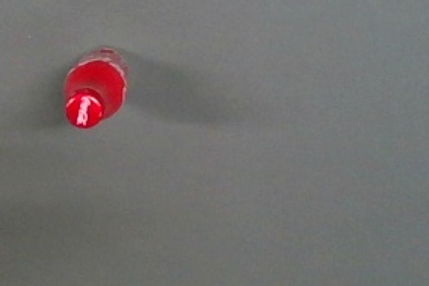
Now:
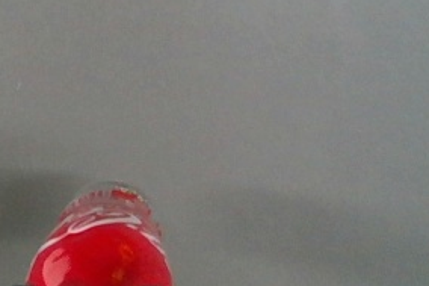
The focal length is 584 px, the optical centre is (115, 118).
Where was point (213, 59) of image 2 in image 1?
[173, 0]
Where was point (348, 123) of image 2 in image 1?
[283, 38]
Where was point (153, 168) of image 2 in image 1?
[137, 89]
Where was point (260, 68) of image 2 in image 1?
[210, 3]
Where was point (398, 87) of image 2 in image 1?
[318, 6]
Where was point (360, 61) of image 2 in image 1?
out of view
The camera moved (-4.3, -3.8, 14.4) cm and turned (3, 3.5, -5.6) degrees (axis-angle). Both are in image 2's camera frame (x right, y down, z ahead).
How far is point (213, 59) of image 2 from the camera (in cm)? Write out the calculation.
Match in image 1: (173, 0)
Lens distortion: small
Without the rotation = (173, 0) rotated by (-3, -3.5, 5.6) degrees = (146, 36)
Disparity in x = 146 − 213 = -67 px
Pixels from centre = 146 − 115 = 31 px
Depth = (focal length × move right − pixels from centre × move ahead) ÷ disparity = (584 × (-4.3) − 31 × 14.4) ÷ (-67) = (-2511.2 − 446.4) ÷ (-67) = -2957.6 ÷ (-67) = 44.1 cm
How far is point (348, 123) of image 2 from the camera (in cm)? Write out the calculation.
Match in image 1: (283, 38)
Lens distortion: small
Without the rotation = (283, 38) rotated by (-3, -3.5, 5.6) degrees = (250, 85)
Disparity in x = 250 − 348 = -98 px
Pixels from centre = 250 − 115 = 135 px
Depth = (focal length × move right − pixels from centre × move ahead) ÷ disparity = (584 × (-4.3) − 135 × 14.4) ÷ (-98) = (-2511.2 − 1944) ÷ (-98) = -4455.2 ÷ (-98) = 45.5 cm
